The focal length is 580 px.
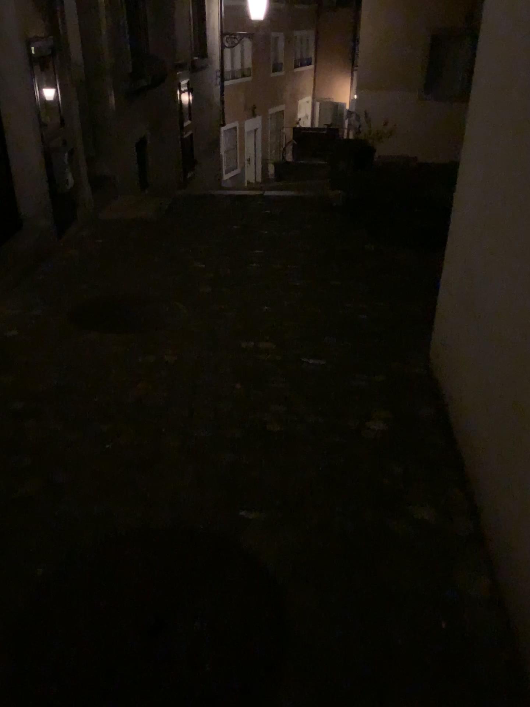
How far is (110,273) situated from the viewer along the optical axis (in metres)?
4.33

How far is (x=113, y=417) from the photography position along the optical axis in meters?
2.45

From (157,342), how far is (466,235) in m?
1.69

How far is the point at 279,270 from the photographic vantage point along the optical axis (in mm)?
4555

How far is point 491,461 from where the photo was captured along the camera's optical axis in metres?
1.78

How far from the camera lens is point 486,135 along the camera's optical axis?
2.03 meters

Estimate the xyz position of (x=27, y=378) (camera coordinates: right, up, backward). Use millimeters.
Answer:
(-1104, -152, -2725)

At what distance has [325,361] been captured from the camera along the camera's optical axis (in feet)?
9.91

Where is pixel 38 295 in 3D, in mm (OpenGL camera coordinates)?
(-1460, 326, -3779)

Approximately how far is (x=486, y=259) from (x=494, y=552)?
0.94 meters

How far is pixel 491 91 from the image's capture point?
198cm

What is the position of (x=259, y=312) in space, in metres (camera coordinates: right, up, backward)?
(-0.03, 0.21, -3.67)

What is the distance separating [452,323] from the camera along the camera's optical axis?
94.7 inches

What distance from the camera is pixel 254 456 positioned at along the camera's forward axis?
2242mm
